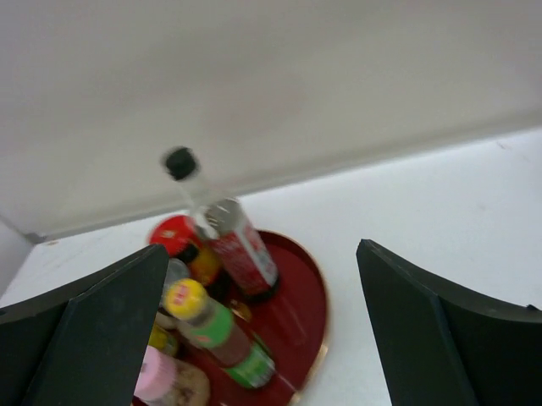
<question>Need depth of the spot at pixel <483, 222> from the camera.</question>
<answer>44.9 centimetres</answer>
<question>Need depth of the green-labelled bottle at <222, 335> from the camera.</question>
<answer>30.8 centimetres</answer>
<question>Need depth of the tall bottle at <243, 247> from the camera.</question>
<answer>39.6 centimetres</answer>
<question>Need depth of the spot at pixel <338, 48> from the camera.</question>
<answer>47.8 centimetres</answer>
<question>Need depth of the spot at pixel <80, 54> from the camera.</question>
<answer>49.1 centimetres</answer>
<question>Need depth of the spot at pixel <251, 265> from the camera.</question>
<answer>41.8 centimetres</answer>
